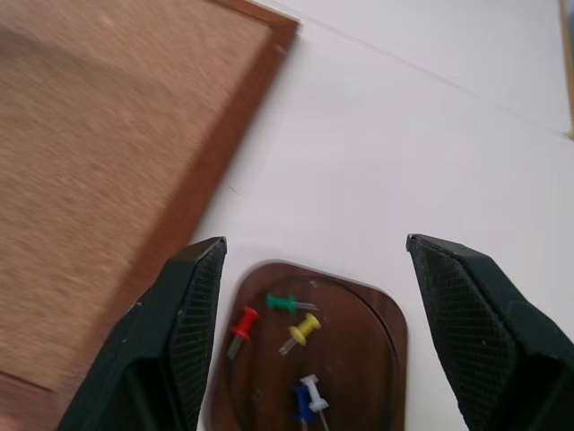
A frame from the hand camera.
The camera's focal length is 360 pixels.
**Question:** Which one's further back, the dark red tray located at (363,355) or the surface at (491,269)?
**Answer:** dark red tray located at (363,355)

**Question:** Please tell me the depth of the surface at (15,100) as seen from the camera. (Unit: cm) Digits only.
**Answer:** 18.5

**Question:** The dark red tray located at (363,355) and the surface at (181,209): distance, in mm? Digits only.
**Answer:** 113

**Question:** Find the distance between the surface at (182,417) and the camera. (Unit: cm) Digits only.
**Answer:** 6.6

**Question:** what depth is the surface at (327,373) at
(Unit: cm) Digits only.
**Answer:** 15.9

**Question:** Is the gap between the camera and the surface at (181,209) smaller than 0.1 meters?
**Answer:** No

